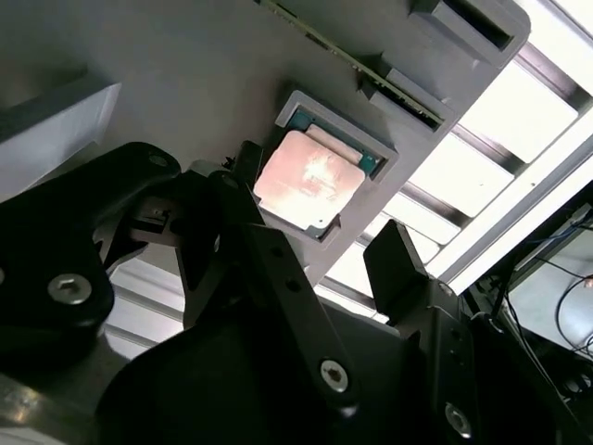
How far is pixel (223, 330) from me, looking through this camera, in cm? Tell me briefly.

Looks like 7 centimeters.

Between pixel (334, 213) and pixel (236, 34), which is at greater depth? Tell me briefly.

Farther: pixel (334, 213)

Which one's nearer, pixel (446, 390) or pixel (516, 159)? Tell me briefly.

Should be pixel (446, 390).

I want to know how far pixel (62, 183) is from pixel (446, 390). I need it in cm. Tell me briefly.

Looks like 9 centimeters.

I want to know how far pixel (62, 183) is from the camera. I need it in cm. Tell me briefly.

8 centimeters, roughly.

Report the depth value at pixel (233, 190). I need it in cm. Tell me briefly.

Estimated at 11 centimeters.

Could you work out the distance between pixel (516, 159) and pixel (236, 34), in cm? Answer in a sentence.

I'd say 15 centimeters.

